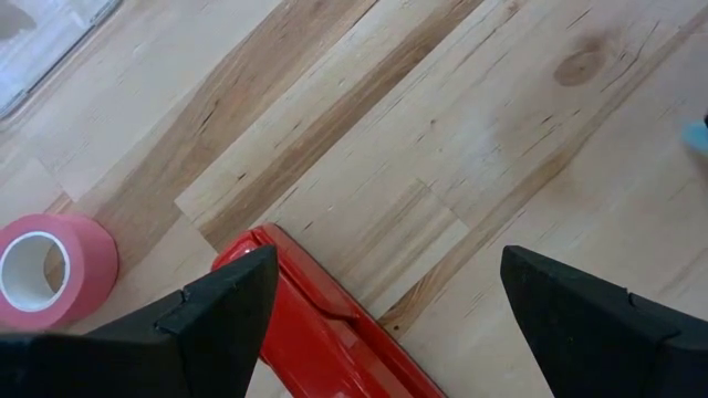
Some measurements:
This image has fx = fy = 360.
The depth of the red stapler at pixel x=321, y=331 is 150 mm.
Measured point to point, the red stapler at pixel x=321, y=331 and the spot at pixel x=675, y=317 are 118 mm apart.
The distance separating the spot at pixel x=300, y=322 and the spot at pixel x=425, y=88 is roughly 143 mm.
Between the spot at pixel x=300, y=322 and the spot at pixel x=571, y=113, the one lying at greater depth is the spot at pixel x=571, y=113.
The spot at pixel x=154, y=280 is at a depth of 210 mm.
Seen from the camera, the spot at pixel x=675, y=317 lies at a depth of 63 mm.
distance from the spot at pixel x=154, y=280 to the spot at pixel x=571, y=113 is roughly 257 mm
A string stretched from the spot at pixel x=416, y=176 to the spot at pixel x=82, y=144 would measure 208 mm.
